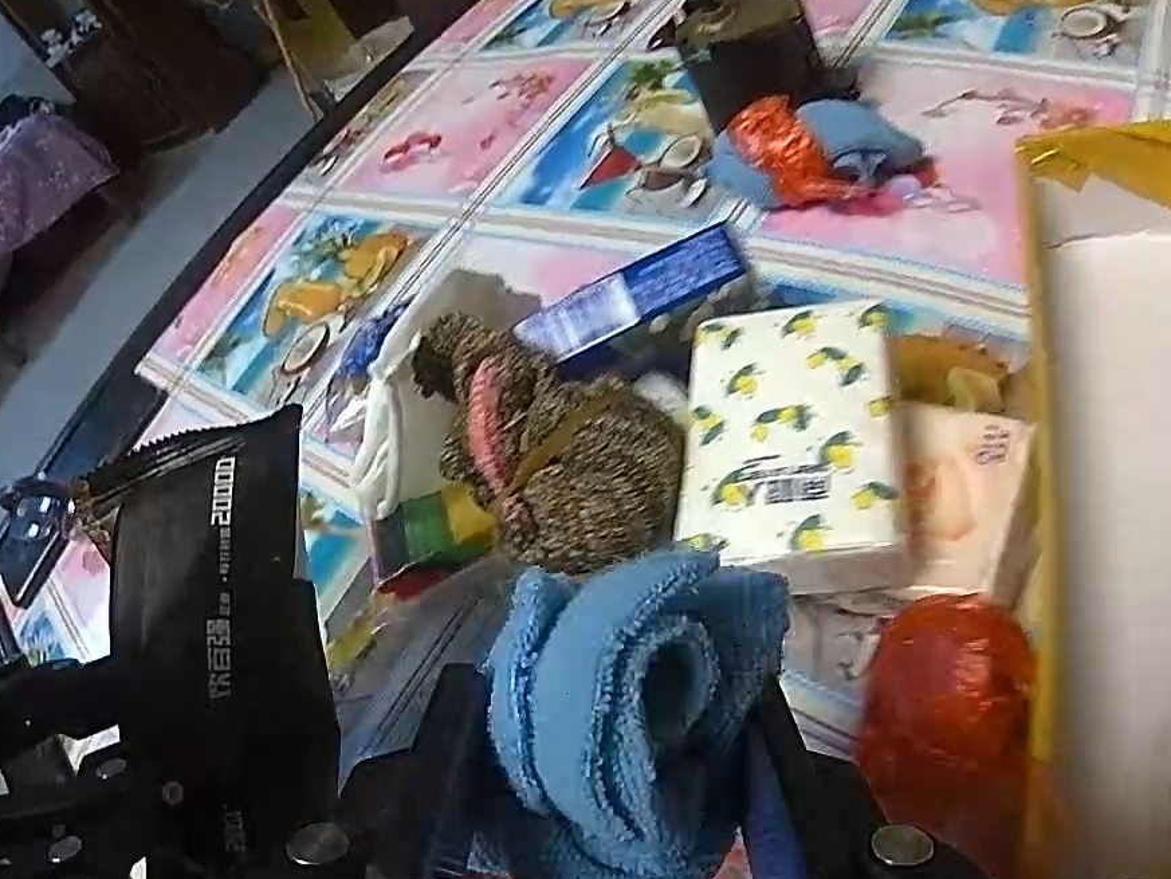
1. From this photo, how wide is the lemon-print tissue pack in inches? No need to be exact. Don't use digits.
Two inches
2. How do the lemon-print tissue pack and the blue towel at 631,674 compare, which is closer to the camera?
The blue towel
3. The blue towel at 631,674 from the blue carton at 631,322, distance in inches? No need to be exact. Don't use digits.
Six inches
